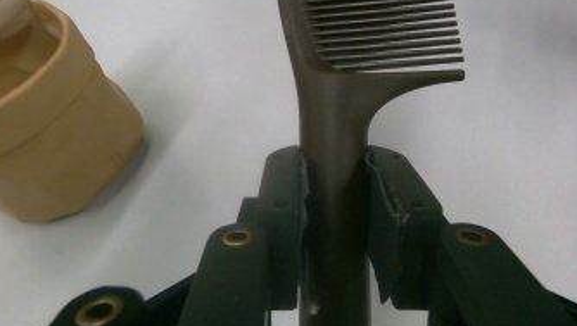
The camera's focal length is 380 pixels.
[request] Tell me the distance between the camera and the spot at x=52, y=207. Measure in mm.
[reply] 175 mm
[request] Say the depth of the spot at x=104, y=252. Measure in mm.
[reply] 181 mm
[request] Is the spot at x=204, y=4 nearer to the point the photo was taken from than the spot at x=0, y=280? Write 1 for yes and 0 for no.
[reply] 0
